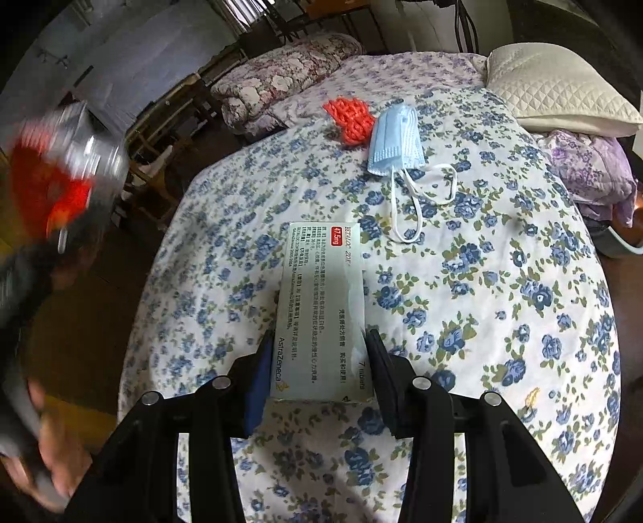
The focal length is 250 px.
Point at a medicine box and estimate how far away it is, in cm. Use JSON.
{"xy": [322, 306], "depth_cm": 11.4}
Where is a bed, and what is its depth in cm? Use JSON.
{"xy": [502, 322], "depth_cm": 10.7}
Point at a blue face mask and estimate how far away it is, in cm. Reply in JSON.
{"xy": [396, 141], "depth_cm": 16.1}
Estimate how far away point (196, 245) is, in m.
0.266
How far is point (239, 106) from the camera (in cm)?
90.9
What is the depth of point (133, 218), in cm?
216.6
